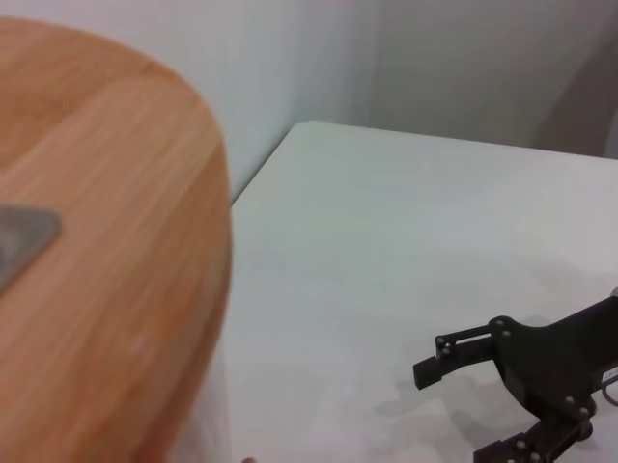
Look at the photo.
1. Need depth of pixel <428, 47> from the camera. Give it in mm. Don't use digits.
one thousand one hundred fifty-nine millimetres
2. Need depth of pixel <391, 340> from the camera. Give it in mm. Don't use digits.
four hundred seventy-two millimetres
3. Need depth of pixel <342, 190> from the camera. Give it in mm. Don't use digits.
six hundred sixty-three millimetres
